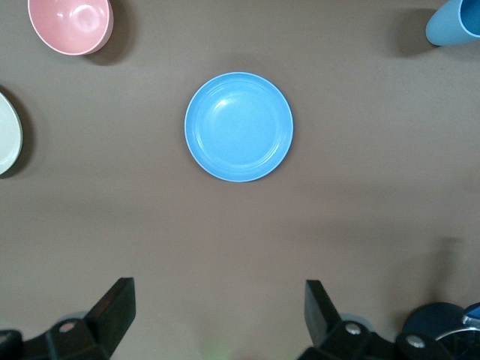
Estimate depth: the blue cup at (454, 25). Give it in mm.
It's about 429mm away.
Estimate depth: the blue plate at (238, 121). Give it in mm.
It's about 545mm away.
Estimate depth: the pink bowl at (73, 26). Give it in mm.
It's about 520mm away.
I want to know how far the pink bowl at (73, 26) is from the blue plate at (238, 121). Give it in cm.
Looks like 34.4cm.
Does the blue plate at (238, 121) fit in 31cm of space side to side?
Yes.
